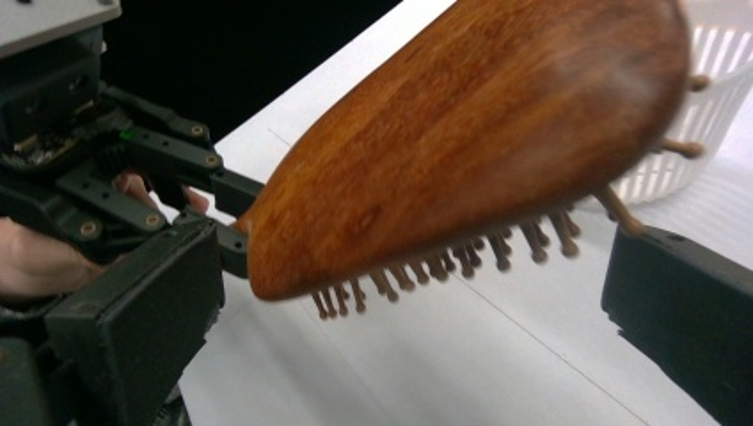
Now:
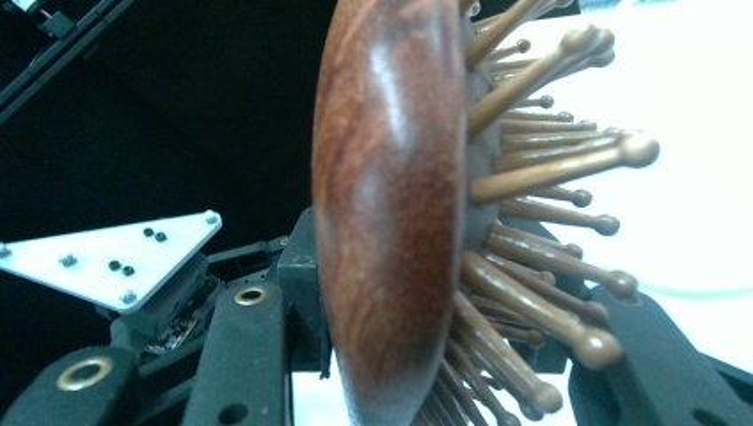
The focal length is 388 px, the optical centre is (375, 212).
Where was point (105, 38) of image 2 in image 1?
out of view
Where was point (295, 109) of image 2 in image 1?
[243, 20]
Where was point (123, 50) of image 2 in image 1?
out of view
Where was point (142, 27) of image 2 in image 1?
out of view
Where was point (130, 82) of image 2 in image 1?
out of view
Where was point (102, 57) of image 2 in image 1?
out of view
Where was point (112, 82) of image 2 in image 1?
out of view
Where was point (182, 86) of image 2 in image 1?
out of view
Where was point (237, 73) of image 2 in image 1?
out of view
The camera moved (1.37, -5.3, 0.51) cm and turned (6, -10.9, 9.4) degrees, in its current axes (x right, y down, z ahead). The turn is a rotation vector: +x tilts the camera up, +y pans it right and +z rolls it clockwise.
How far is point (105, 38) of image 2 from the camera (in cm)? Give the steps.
Match in image 1: out of view, so can't triangulate
Estimated depth ≈ 86.1 cm
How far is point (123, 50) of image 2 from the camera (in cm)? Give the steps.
Match in image 1: out of view, so can't triangulate
Estimated depth ≈ 88.6 cm
